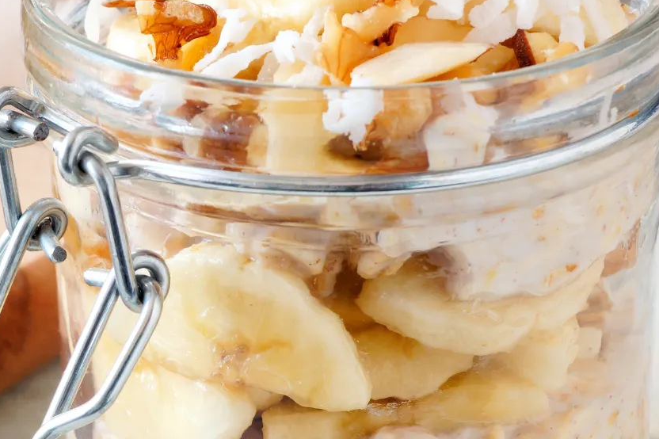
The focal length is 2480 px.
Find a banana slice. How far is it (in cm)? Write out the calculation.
Position in the image: (469, 318)
Edges: (359, 303), (580, 310)
Apparent span = √((580 - 359)² + (310 - 303)²) = 221 px
Actual span ≈ 2.8 cm
Depth = focal length · actual span / apparent span = 2480 · 2.8 / 221 = 31.4 cm
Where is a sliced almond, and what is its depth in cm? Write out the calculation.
Position in the image: (414, 62)
Edges: (349, 78), (487, 47)
Apparent span = √((487 - 349)² + (78 - 47)²) = 141 px
Actual span ≈ 1.7 cm
Depth = focal length · actual span / apparent span = 2480 · 1.7 / 141 = 29.9 cm
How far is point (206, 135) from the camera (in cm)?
30.6
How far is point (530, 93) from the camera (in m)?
0.300
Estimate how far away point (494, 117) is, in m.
0.300
